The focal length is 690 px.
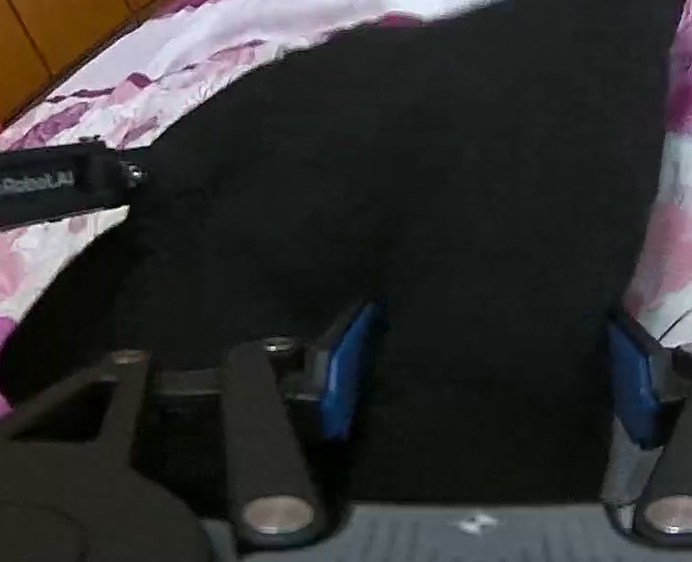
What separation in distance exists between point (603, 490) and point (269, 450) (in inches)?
3.08

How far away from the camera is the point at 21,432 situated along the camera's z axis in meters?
0.078

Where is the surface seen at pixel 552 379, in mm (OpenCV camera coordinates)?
(39, 20, 128)

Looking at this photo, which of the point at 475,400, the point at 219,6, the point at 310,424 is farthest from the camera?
the point at 219,6

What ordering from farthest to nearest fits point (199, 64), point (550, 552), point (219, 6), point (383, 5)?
1. point (219, 6)
2. point (199, 64)
3. point (383, 5)
4. point (550, 552)

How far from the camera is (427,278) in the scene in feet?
0.490

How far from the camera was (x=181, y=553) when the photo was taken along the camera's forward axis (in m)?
0.057

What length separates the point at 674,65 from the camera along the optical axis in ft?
0.793

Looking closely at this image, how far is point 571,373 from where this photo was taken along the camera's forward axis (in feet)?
0.419

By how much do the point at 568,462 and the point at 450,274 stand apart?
0.156ft

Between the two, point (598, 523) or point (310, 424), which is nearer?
point (598, 523)

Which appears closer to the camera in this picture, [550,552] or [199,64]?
[550,552]

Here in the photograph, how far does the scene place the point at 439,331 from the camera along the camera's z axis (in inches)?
5.56

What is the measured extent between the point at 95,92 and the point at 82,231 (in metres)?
0.344

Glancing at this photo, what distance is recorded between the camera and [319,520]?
0.206ft

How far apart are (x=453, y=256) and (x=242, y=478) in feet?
0.295

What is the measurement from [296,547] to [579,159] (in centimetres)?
11.6

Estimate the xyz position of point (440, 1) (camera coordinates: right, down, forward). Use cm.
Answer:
(5.7, -17.4, 40.1)

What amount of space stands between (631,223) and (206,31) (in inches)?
21.39

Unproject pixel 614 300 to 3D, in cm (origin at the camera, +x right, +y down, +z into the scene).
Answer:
(5.4, 0.5, 13.2)

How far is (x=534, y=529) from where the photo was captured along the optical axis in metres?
0.058

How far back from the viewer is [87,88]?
70.7 cm
